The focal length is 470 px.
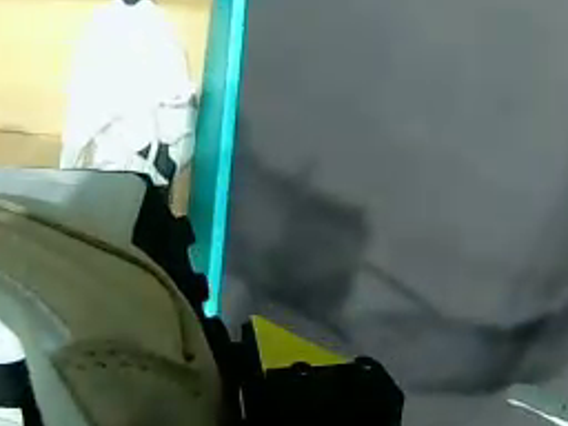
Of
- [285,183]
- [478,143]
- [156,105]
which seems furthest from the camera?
[478,143]

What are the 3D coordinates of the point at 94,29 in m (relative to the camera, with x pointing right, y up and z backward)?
(-0.147, 0.141, -0.325)

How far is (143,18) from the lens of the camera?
32.8cm

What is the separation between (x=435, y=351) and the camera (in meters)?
0.53

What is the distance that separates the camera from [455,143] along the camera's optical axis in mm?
485

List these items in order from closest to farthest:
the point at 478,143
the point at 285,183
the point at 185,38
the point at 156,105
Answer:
the point at 156,105 < the point at 185,38 < the point at 285,183 < the point at 478,143

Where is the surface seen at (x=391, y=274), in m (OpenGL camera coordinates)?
(0.115, -0.067, -0.492)

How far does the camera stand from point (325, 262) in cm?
47.2

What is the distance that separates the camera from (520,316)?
0.55 m

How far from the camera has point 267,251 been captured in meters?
0.46

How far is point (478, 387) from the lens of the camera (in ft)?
1.83

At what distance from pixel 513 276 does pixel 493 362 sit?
119 mm

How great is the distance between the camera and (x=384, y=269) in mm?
489

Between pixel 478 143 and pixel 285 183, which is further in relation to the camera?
pixel 478 143

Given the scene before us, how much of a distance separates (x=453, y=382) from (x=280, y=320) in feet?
0.84

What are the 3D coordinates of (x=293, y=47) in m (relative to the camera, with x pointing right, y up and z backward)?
(0.011, 0.156, -0.427)

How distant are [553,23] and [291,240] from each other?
17.01 inches

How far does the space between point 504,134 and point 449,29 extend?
0.448ft

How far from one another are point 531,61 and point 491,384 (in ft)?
1.36

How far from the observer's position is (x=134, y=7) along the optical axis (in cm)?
32.6

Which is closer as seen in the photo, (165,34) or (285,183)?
(165,34)

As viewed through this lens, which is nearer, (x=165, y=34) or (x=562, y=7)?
(x=165, y=34)

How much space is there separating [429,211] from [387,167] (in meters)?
0.07
